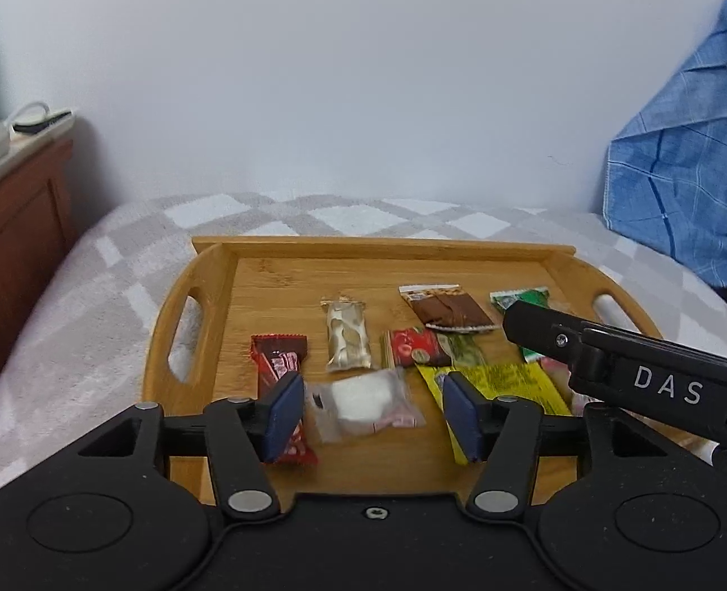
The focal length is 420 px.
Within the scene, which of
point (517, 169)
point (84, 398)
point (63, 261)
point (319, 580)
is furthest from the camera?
point (517, 169)

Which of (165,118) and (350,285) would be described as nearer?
(350,285)

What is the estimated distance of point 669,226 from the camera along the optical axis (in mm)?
531

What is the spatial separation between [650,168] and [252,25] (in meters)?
0.675

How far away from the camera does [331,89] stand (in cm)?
49.5

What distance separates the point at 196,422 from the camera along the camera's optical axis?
0.312 feet

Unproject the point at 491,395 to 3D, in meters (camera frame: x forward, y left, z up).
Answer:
(0.250, -0.079, -0.063)

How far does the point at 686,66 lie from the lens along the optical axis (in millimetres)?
488

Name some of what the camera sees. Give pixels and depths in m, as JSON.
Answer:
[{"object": "snacks", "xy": [347, 343], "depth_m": 0.276}, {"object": "bed", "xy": [68, 318], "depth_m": 0.312}]

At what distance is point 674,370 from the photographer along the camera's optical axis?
81 millimetres

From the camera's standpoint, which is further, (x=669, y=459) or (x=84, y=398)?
(x=84, y=398)

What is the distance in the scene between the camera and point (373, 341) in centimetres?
29.9

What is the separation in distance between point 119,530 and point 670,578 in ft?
0.260

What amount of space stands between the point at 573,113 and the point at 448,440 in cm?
56.3

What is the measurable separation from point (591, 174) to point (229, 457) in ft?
2.391

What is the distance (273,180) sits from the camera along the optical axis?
56.0 cm

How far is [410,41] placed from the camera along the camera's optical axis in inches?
18.42

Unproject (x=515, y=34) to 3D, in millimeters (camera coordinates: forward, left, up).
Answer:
(471, -209, 358)
